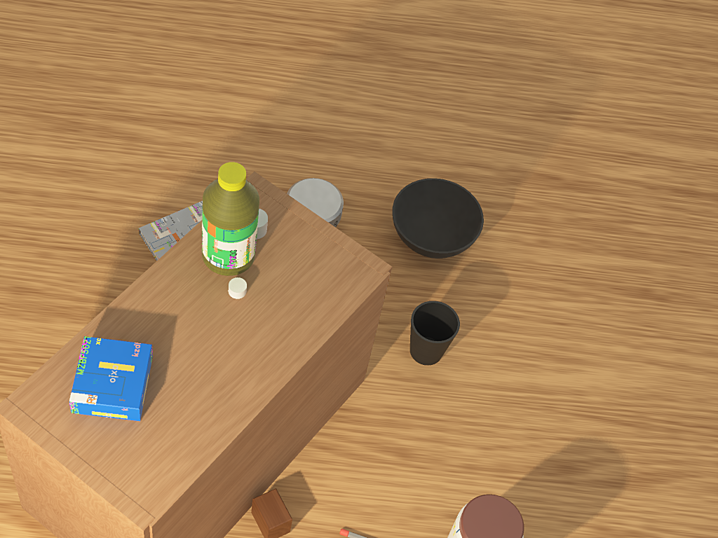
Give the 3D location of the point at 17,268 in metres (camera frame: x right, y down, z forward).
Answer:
(-0.479, 0.000, 1.740)

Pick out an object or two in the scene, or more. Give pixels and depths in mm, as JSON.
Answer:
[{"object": "block", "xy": [271, 515], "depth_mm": 1534}, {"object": "bottle", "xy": [230, 221], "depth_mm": 1363}]

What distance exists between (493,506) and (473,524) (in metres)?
0.035

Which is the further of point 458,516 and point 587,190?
point 587,190

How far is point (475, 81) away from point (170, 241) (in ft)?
1.944

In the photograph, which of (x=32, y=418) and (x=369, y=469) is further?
(x=369, y=469)

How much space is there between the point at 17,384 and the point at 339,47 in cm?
77.8

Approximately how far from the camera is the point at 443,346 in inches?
65.90

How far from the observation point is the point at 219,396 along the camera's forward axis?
1364 mm

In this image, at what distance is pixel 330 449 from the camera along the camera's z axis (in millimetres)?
1642

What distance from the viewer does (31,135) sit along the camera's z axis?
6.141 ft

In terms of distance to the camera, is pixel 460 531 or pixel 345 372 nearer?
pixel 460 531

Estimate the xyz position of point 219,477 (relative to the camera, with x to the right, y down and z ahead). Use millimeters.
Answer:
(-154, 231, 1379)

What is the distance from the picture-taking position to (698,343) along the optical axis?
180.1cm

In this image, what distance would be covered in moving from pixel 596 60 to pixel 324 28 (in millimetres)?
461

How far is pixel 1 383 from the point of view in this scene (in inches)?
64.59

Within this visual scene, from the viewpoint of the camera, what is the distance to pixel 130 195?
6.008 feet

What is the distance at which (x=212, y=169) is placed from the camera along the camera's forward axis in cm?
187.5
